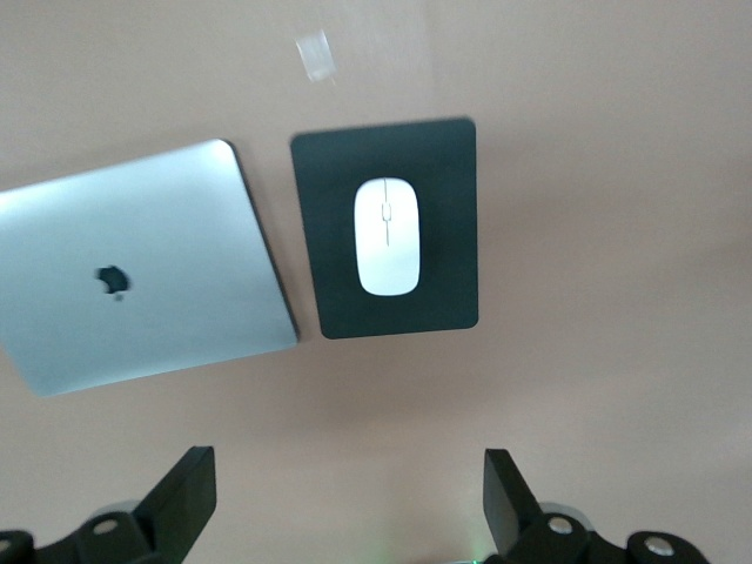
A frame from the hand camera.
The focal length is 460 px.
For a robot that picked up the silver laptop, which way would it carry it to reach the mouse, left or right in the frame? right
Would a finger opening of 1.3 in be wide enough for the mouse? nope
